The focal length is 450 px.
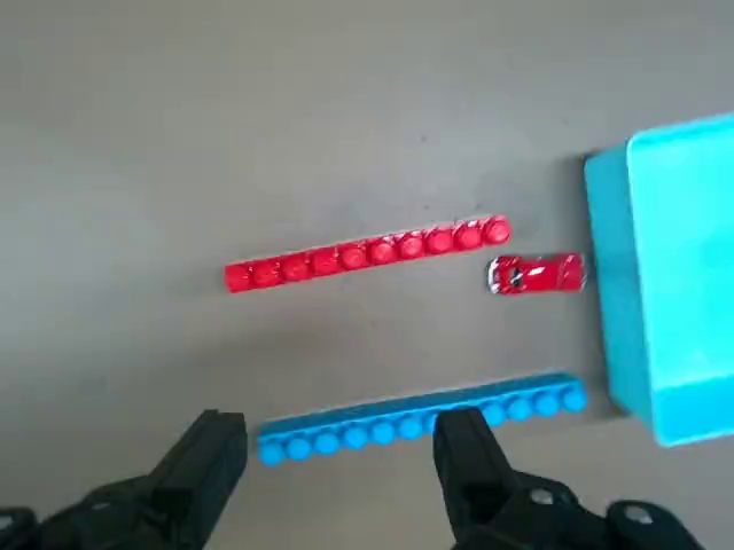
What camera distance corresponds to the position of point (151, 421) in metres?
0.531

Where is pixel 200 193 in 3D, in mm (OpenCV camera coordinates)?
(-192, -98, 497)

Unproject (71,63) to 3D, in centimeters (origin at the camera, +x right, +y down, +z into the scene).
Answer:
(-32.2, -23.3, 47.4)

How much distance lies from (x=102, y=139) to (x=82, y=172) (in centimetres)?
4.4

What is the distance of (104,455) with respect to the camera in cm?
53.4

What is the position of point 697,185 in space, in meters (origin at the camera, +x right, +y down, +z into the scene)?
(0.371, -0.108, 0.498)

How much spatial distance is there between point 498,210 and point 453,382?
21.1 centimetres

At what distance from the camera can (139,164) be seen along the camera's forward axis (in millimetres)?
491

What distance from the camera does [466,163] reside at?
19.81 inches

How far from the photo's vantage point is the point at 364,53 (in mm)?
481

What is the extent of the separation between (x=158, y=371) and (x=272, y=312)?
0.154 m

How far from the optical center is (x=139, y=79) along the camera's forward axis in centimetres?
47.9

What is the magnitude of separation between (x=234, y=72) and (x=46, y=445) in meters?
0.491

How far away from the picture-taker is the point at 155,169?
492mm

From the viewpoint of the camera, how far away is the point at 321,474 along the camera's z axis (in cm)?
54.5

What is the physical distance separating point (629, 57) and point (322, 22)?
34.3 cm

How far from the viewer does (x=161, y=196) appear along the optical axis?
49.7 centimetres

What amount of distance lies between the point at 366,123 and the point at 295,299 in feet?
0.709
